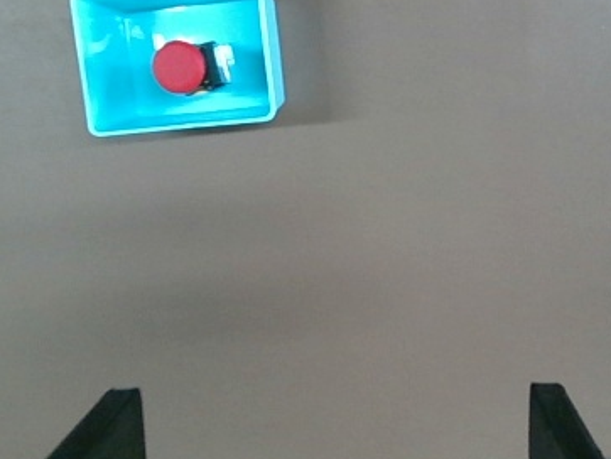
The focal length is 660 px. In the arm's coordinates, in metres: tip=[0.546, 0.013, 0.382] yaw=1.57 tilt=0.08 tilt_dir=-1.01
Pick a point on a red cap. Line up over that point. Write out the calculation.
Red cap: pixel (179, 66)
Going straight down, the gripper lands at: (400, 168)
Error right in the image ≈ -0.155 m
Error up in the image ≈ 0.087 m
Image right, in the arm's axes = (cos(yaw), sin(yaw)) = (cos(1.57), sin(1.57)) = (0.001, 1.000)
Image up, in the arm's axes = (-sin(yaw), cos(yaw)) = (-1.000, 0.001)
Move = error right × image right + error up × image up = -0.155 × (0.001, 1.000) + 0.087 × (-1.000, 0.001) = (-0.087, -0.155) m
Goal = tip + move = (0.546, 0.013) + (-0.087, -0.155) = (0.459, -0.142) m
Length of the move = √((-0.087)² + (-0.155)²) = 0.178 m
Lined up to begin with (within 0.02 m)? 0.178 ≥ 0.02, so no
